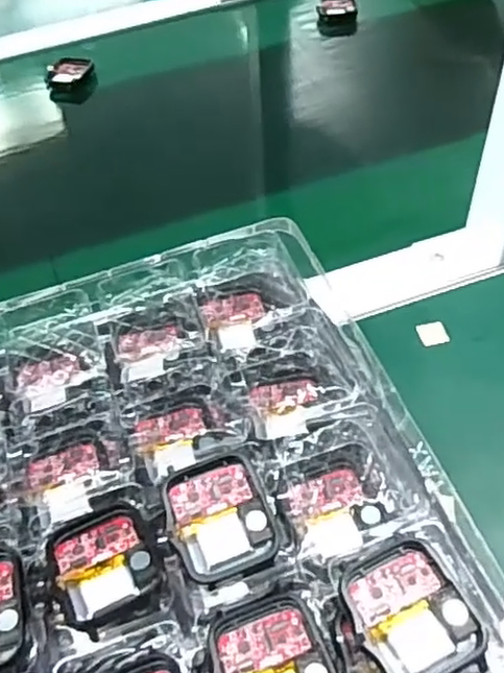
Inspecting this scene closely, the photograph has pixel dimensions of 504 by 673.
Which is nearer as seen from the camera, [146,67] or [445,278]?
[445,278]

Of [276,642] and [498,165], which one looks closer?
[276,642]

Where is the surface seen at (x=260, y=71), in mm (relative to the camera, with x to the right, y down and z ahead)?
(9, -304, 776)

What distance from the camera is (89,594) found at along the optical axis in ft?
0.791

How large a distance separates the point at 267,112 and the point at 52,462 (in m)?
0.628

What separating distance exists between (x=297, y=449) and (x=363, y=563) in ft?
0.182

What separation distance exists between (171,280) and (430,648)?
0.659 feet

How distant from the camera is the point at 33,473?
0.284 metres

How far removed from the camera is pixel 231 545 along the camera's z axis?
0.253 meters

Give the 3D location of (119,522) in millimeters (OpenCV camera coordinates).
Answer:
(-51, 72, 261)

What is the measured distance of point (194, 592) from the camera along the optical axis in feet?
0.796

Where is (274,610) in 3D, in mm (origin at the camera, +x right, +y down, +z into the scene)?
(8, 96, 239)

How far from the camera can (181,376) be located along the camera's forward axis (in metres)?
0.310

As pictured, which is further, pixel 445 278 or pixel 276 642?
pixel 445 278

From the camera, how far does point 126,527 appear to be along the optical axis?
25.9 cm

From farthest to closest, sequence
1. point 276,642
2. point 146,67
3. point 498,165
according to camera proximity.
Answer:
point 146,67 > point 498,165 > point 276,642

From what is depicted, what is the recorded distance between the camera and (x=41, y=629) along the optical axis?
0.766 feet

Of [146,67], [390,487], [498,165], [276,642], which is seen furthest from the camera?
[146,67]

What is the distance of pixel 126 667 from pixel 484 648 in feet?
0.391

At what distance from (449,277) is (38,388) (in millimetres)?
264

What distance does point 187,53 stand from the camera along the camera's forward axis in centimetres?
71.6

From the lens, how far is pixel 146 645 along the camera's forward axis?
9.32 inches

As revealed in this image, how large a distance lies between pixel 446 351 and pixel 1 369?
0.813 ft
